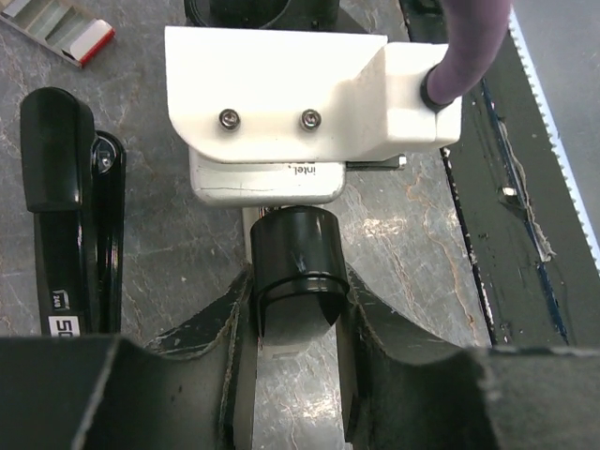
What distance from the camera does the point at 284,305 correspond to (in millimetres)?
101

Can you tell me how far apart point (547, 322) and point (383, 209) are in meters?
0.160

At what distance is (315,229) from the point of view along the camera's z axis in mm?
105

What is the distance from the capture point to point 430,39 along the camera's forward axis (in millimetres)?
348

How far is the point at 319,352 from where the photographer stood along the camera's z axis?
0.818 ft

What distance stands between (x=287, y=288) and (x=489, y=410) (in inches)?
2.80

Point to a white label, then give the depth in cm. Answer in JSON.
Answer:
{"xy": [64, 325], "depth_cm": 18.8}

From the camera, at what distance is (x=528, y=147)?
333mm

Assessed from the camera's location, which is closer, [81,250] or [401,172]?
[81,250]

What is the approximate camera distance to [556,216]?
1.045ft

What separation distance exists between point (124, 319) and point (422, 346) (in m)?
0.214

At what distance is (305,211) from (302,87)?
0.034 metres

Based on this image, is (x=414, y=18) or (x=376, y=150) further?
(x=414, y=18)

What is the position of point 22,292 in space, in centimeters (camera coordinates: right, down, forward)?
(-17.3, 4.1, 22.2)

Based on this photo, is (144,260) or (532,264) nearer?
(144,260)

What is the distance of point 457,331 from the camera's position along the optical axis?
0.902ft

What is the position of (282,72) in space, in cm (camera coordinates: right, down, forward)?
(-0.6, -3.8, 9.1)

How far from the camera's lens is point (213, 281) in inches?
9.76
